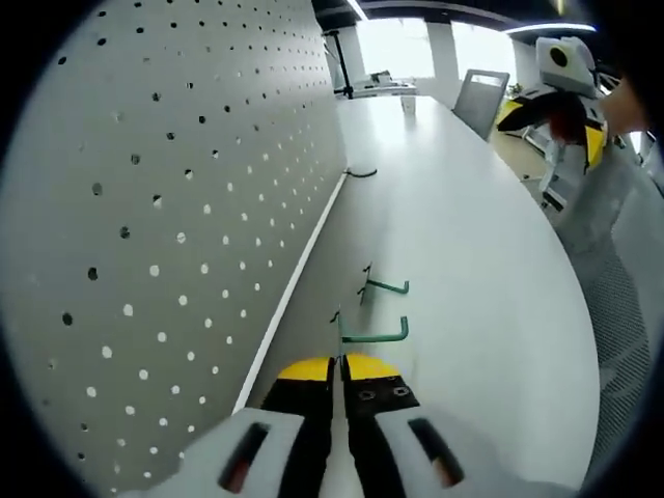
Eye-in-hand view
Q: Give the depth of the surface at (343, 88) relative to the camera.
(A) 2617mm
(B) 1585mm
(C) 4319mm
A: B
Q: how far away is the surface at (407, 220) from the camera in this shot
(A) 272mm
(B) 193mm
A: A
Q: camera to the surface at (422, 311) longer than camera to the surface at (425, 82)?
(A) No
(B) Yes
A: A
